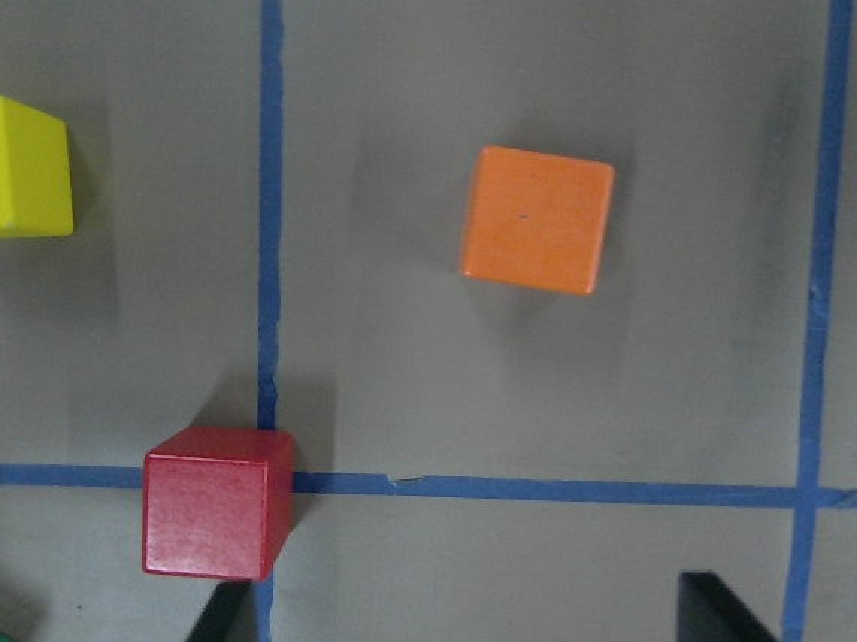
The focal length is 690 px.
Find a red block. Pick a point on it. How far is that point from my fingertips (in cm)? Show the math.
Where the fingertips would meet: at (461, 591), depth ≈ 16.0 cm
Red block: at (217, 517), depth ≈ 26.8 cm
Ahead = object depth - fingertip depth = 26.8 - 16.0 = 10.8 cm
Right of the fingertips ≈ -8.6 cm
Down from the fingertips ≈ 1.0 cm
Total distance = sqrt(ahead^2 + right^2 + down^2) = sqrt(10.8^2 + (-8.6)^2 + 1.0^2) = 13.8 cm
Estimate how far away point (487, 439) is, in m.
0.315
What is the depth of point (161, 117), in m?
0.301
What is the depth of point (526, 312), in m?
0.309
